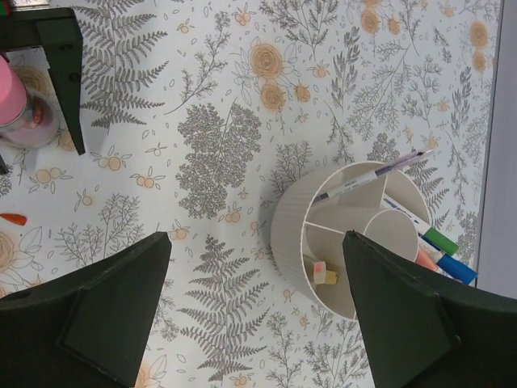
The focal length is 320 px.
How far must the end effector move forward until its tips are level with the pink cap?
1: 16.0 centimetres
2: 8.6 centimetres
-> 2
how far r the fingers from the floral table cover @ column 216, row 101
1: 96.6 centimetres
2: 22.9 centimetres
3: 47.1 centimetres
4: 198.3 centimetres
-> 2
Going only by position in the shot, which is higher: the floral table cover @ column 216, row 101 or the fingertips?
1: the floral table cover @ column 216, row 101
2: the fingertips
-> 1
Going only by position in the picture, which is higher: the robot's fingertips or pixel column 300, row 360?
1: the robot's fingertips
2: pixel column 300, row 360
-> 1
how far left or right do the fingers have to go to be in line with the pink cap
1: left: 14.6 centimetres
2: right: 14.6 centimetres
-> 1
